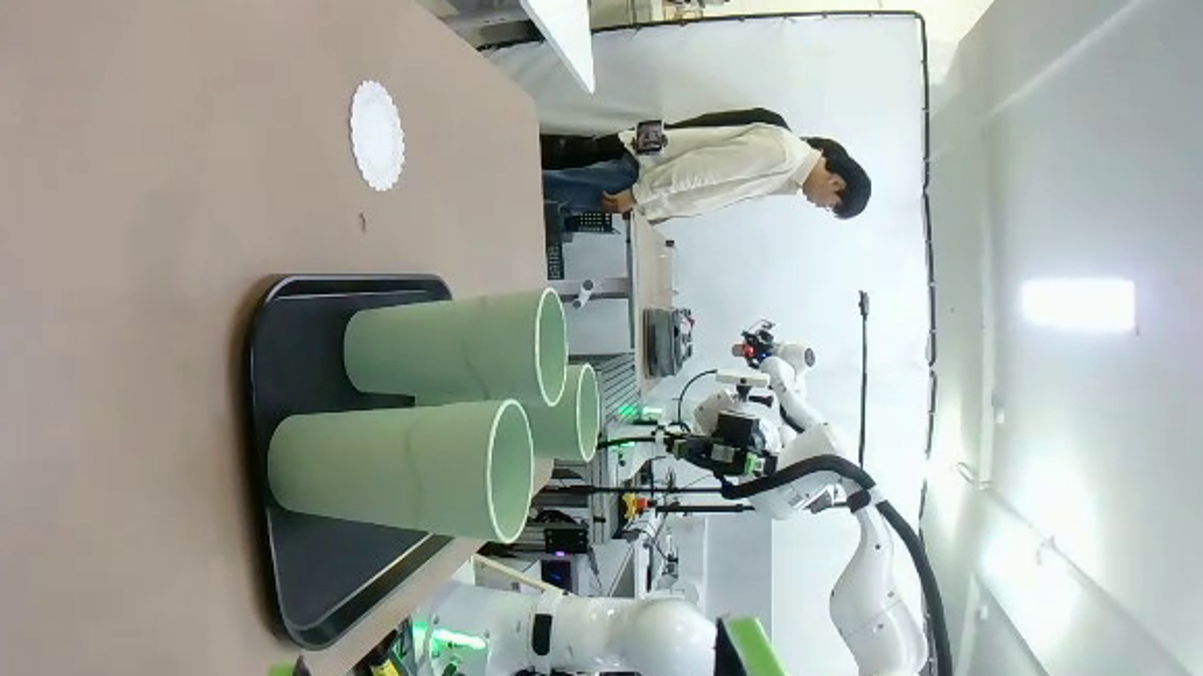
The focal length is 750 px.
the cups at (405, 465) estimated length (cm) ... 17.2
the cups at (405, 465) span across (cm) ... 7.0
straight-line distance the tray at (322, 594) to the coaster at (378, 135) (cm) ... 39.2
